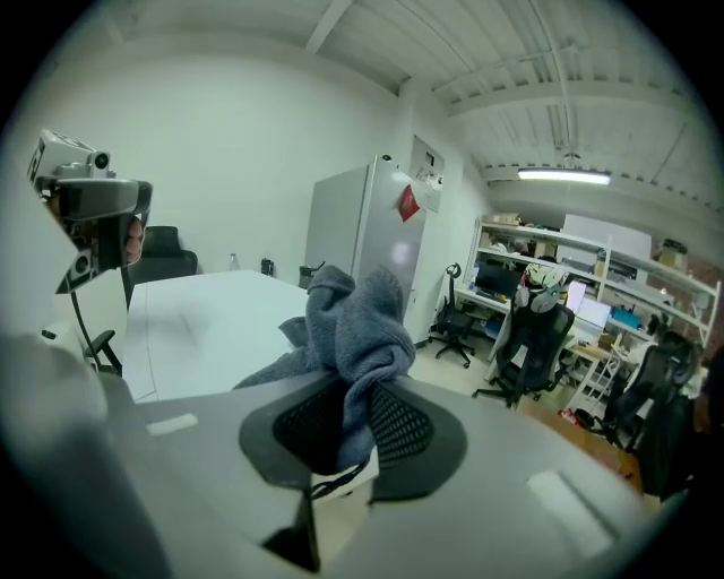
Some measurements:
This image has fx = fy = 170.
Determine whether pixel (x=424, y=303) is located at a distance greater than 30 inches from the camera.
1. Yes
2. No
1. Yes
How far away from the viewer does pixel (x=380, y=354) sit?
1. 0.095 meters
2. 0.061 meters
1. 0.095 meters
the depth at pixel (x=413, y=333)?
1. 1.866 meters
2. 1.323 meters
1. 1.866 meters
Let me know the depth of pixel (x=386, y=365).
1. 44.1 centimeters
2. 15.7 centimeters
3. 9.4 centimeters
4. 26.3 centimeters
3. 9.4 centimeters
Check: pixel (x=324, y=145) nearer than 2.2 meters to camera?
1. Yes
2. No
1. Yes
